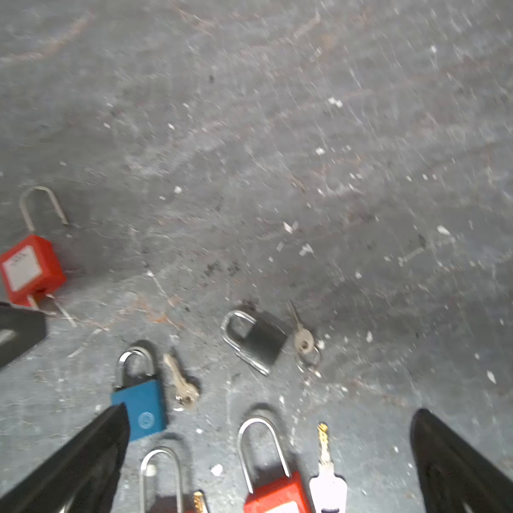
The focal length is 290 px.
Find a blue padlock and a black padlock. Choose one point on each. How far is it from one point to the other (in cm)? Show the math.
Blue padlock: pixel (137, 392), depth ≈ 21.6 cm
Black padlock: pixel (257, 348), depth ≈ 21.5 cm
Difference in the image plane ≈ 9.4 cm
Depth difference = 21.6 − 21.5 = 0.1 cm
Distance = √(difference in the image plane² + depth difference²) = √(9.4² + 0.1²) = 9.4 cm
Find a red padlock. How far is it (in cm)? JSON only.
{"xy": [285, 496], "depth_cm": 18.2}
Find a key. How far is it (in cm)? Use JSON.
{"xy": [328, 487], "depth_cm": 19.7}
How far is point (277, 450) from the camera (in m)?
0.207
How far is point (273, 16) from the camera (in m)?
0.318
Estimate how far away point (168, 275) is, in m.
0.253
